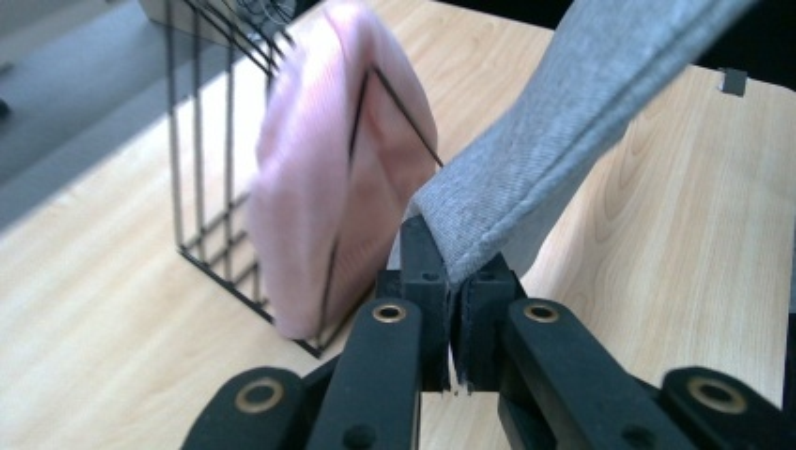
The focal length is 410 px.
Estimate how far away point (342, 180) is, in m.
0.187
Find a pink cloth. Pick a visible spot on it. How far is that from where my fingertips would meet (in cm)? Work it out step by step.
Where the fingertips would meet: at (435, 248), depth ≈ 11.2 cm
Pink cloth: at (329, 177), depth ≈ 18.3 cm
Ahead = object depth - fingertip depth = 18.3 - 11.2 = 7.1 cm
Right of the fingertips ≈ -4.1 cm
Down from the fingertips ≈ -2.8 cm
Straight-line distance = √(ahead² + right² + down²) = √(7.1² + (-4.1)² + (-2.8)²) = 8.7 cm
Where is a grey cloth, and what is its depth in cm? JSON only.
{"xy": [552, 160], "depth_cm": 8.3}
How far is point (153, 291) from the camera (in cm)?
32.6
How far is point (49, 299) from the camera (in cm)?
32.6
